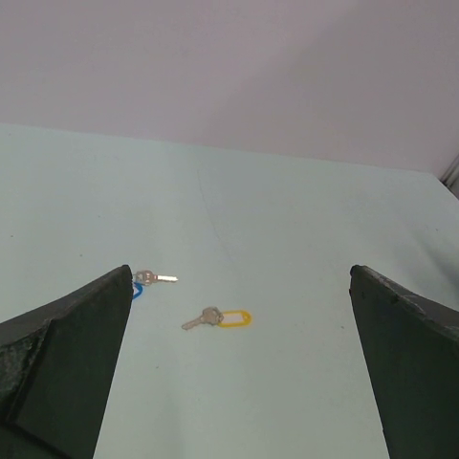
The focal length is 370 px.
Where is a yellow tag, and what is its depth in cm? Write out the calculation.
Location: (233, 317)
Endpoints: (222, 319), (250, 317)
Size in pixels = sqrt((250 - 222)**2 + (319 - 317)**2) = 28 px
Real size ~ 3.7 cm
Distance = focal length * real size / size in pixels = 370 * 3.7 / 28 = 48.9 cm
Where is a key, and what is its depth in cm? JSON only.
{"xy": [212, 316], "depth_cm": 47.0}
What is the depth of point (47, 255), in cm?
47.0
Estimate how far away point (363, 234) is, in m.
0.699
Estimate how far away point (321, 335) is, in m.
0.496
